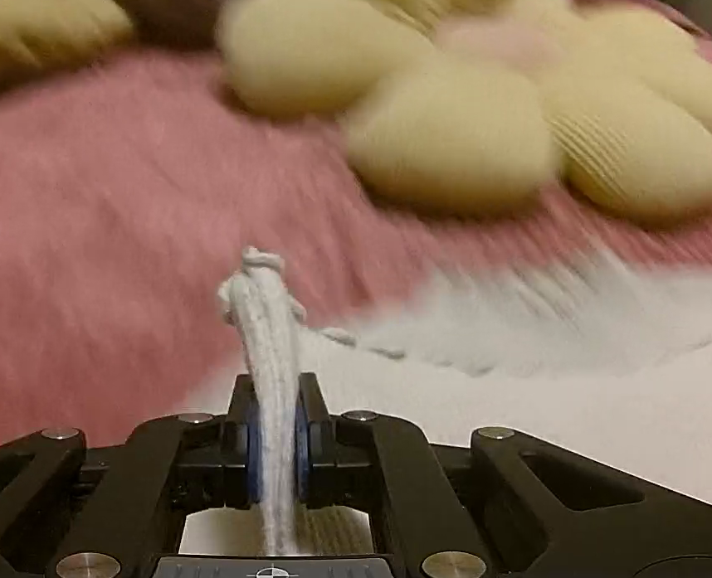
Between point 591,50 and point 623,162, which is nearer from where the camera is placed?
point 623,162

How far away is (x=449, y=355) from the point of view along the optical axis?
1.000ft

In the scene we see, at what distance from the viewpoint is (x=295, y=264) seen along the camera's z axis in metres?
0.360

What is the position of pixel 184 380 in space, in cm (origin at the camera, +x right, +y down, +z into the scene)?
(-8.3, 4.6, 29.5)

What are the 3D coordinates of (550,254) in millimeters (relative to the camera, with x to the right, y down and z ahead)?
(125, -20, 383)

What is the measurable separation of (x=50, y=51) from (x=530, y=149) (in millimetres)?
442

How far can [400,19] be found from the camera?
525 millimetres

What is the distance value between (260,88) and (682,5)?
2.297m

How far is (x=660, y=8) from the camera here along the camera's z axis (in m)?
0.873

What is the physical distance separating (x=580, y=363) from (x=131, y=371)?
0.754 feet

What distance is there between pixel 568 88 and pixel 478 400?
294mm

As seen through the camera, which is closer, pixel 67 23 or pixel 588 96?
pixel 588 96

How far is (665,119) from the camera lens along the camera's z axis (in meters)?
0.426

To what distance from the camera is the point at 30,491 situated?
72mm

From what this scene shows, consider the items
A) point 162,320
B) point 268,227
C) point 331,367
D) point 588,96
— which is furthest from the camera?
point 588,96

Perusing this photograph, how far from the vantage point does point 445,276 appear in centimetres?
35.4

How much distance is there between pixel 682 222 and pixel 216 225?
338 mm

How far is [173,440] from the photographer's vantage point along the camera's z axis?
0.096 meters

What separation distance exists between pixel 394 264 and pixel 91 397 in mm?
187

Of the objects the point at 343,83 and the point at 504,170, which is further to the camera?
the point at 343,83

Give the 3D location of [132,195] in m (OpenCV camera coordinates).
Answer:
(-0.152, -0.064, 0.403)

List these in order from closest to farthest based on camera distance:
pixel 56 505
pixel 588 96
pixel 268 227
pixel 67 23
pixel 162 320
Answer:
pixel 56 505
pixel 162 320
pixel 268 227
pixel 588 96
pixel 67 23

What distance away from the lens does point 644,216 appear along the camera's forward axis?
1.352 ft
